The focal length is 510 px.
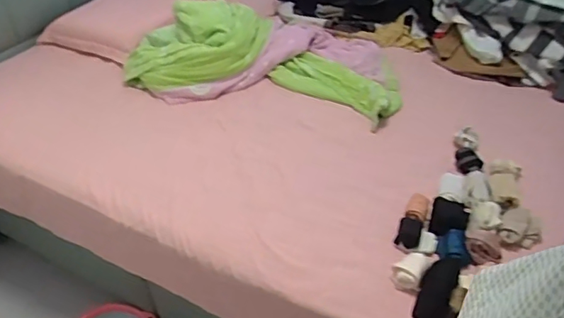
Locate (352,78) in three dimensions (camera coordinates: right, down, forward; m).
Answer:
(0.228, -0.260, 1.660)

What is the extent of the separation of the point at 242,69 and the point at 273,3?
0.544 m

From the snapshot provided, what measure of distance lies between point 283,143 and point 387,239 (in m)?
0.486

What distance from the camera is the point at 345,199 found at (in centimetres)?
128.6

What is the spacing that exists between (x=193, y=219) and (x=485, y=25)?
1.110m

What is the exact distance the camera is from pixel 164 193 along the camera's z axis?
1.362 m

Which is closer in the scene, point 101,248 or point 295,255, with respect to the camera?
point 295,255

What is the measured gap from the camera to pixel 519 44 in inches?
63.30

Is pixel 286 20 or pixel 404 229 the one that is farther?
pixel 286 20

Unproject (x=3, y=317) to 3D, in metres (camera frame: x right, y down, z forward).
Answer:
(-0.985, 0.560, 1.815)

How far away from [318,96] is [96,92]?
76.8 cm

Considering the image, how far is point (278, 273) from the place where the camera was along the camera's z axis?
115.4cm

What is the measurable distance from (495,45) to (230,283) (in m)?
1.132

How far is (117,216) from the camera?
52.67 inches

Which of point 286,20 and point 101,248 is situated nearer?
point 101,248

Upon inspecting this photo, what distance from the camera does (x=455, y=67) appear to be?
1728 millimetres

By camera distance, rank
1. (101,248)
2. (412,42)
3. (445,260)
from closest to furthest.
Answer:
(445,260)
(101,248)
(412,42)

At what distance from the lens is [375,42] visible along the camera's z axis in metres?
1.894

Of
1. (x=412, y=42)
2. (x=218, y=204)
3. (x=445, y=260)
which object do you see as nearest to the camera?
(x=445, y=260)

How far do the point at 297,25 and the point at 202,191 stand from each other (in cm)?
91.8

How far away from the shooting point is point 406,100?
160.0 centimetres

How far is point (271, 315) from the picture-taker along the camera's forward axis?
1.171 m

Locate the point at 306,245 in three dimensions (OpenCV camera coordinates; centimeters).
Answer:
(5.7, 20.3, 120.3)
